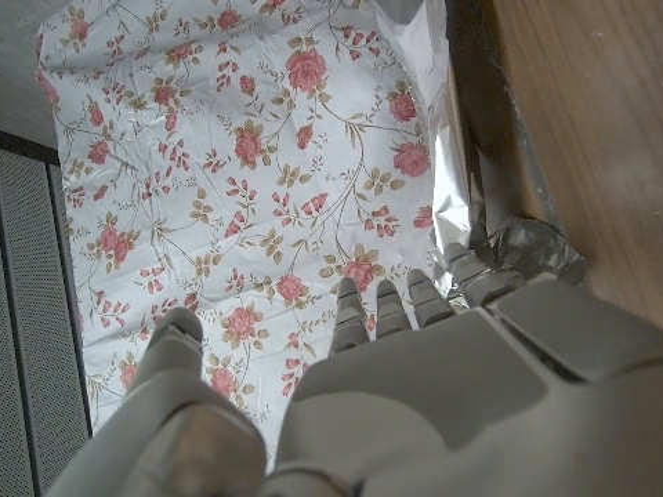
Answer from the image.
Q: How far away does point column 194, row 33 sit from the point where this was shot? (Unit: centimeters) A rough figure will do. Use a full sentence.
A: Seen from the camera, point column 194, row 33 lies at a depth of 73 cm.
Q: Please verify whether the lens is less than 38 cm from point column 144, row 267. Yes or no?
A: No.
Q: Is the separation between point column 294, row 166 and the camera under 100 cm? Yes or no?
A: Yes.
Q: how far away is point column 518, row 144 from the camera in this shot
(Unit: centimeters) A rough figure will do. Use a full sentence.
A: Measured from the camera, point column 518, row 144 is 26 cm away.
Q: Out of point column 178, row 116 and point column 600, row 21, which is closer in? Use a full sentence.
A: The nearer to the camera, of point column 178, row 116 and point column 600, row 21, is point column 600, row 21.
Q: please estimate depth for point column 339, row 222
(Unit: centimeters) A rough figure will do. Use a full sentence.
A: The estimated depth of point column 339, row 222 from the camera is 56 cm.
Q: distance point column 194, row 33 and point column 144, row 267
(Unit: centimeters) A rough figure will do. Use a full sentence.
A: The Euclidean distance from point column 194, row 33 to point column 144, row 267 measures 50 cm.
